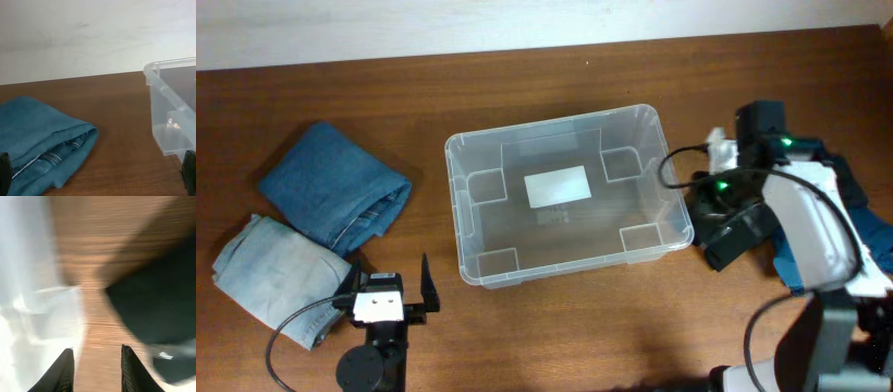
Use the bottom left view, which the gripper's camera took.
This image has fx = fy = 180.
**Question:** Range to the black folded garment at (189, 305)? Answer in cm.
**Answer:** The camera is 18.2 centimeters from the black folded garment at (189, 305).

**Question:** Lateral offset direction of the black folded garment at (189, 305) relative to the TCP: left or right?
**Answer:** Right.

